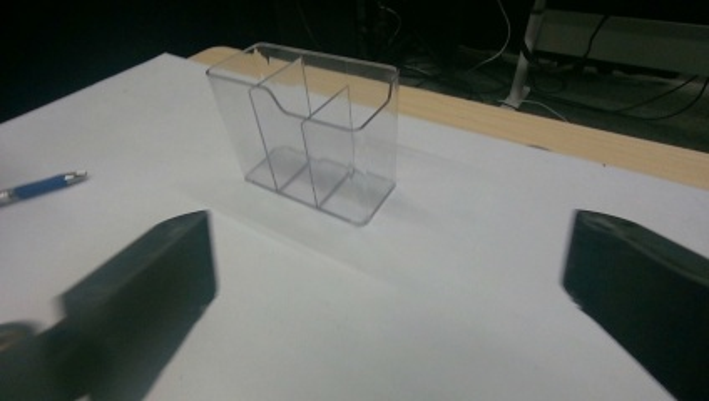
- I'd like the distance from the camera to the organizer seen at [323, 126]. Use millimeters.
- Depth: 228 mm.
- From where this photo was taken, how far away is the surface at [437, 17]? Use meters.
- Looks like 1.639 m.
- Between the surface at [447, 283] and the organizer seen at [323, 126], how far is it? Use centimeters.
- ~12.9 cm
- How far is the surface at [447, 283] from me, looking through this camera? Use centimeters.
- It's 23.7 cm away.
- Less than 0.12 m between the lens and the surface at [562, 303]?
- no
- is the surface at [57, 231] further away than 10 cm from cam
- yes
